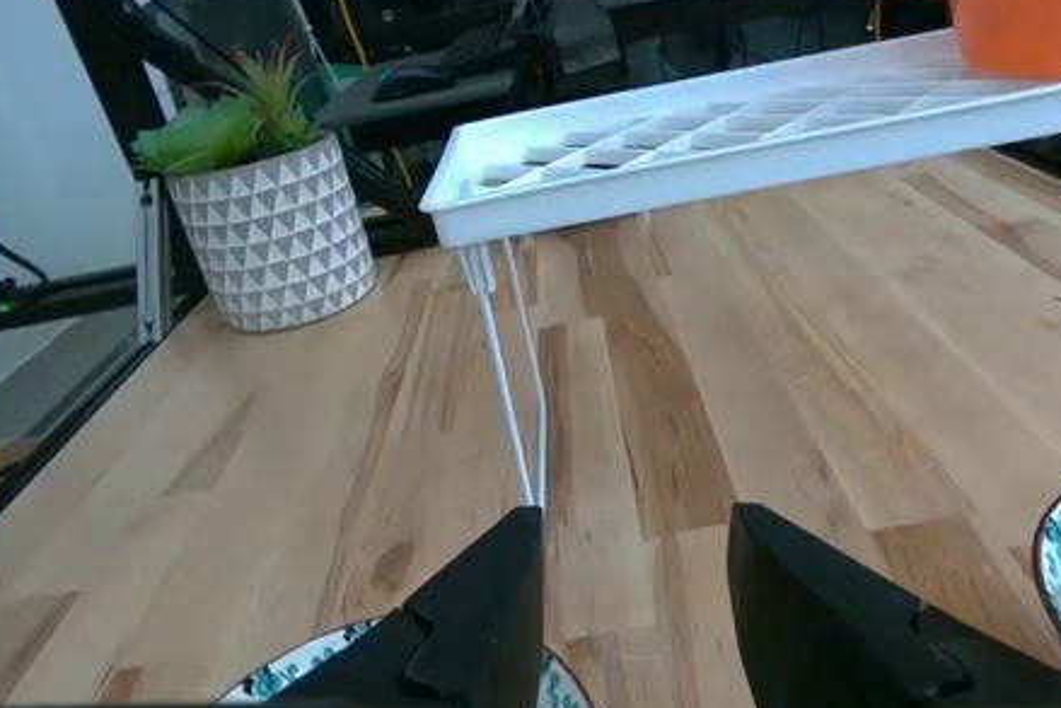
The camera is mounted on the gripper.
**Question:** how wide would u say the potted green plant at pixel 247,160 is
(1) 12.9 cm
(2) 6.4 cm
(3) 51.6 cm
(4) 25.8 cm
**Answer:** 1

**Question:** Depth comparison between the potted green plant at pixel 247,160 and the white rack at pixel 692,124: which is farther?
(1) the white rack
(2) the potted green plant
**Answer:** 2

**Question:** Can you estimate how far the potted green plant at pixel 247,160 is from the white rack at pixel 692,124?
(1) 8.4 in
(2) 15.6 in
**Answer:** 2

